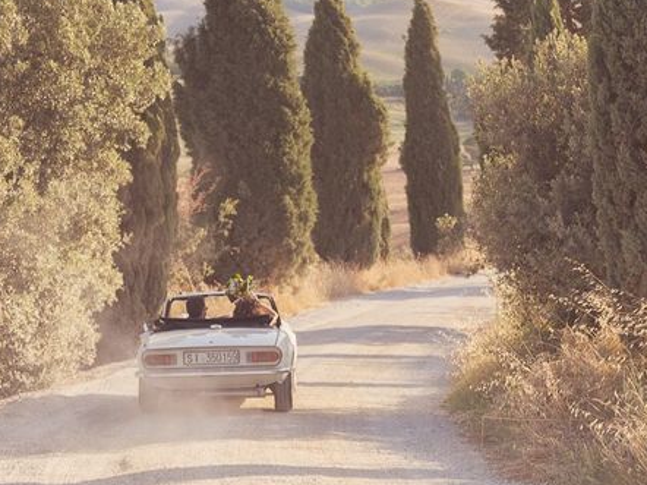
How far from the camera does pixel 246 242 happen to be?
3259 centimetres

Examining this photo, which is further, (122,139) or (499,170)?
(122,139)

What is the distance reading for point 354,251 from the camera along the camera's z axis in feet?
136

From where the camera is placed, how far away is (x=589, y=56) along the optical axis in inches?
550

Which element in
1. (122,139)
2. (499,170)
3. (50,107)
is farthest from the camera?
(122,139)

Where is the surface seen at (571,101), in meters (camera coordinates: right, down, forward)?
(2.86, -1.62, 15.37)

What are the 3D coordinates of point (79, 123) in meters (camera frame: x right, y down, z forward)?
(-3.55, -1.73, 19.44)

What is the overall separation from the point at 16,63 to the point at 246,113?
13933mm

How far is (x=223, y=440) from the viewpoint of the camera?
12.8 metres

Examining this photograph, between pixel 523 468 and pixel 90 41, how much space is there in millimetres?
11069

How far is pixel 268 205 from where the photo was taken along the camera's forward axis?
32.6 meters

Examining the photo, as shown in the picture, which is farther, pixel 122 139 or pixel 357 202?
pixel 357 202

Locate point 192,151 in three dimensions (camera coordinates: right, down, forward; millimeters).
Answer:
(-3281, -2273, 33397)

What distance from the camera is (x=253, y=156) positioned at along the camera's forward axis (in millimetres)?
32586

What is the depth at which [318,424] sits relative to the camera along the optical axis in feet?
46.3

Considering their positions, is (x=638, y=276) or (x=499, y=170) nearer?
(x=638, y=276)

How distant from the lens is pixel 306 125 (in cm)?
3365

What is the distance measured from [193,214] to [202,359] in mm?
17408

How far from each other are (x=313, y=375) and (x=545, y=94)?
5.61 metres

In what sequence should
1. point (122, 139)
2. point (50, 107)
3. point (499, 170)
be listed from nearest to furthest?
point (499, 170)
point (50, 107)
point (122, 139)

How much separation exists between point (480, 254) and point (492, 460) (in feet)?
17.0

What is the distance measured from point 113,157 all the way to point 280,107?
475 inches

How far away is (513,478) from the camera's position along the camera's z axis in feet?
36.1
